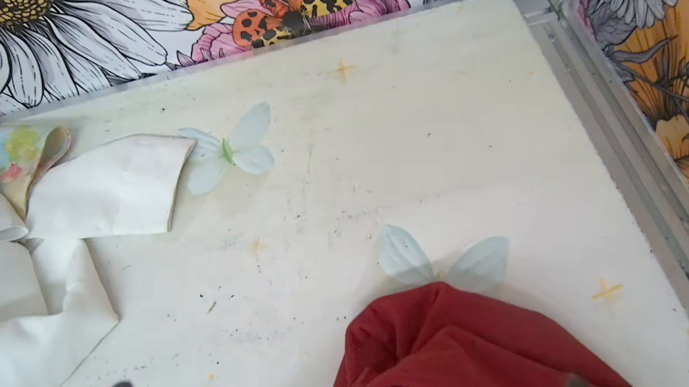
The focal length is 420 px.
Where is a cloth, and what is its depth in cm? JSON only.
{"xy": [110, 191], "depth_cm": 40.7}
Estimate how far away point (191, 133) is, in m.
0.443
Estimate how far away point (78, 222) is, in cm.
39.3
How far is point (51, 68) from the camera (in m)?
0.486
